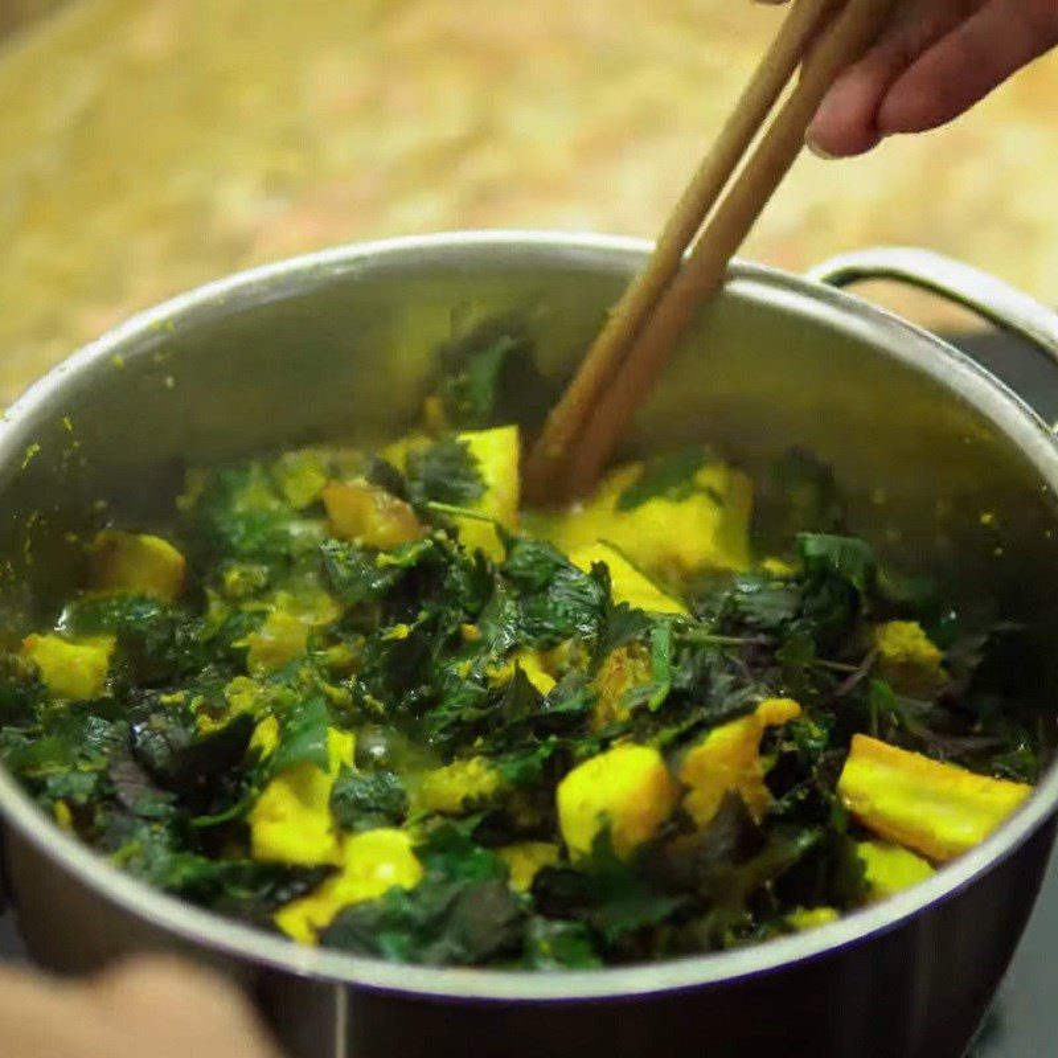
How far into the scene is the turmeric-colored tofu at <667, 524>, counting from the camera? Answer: About 51.9 cm from the camera.
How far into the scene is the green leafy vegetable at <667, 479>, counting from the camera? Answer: About 53.2 cm from the camera.
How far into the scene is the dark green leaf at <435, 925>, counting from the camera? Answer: About 39.9 cm from the camera.
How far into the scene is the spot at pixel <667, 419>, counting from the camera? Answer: About 54.7 cm from the camera.
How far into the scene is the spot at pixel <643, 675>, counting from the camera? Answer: About 44.8 cm from the camera.
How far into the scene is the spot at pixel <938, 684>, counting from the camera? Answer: About 49.0 cm from the camera.
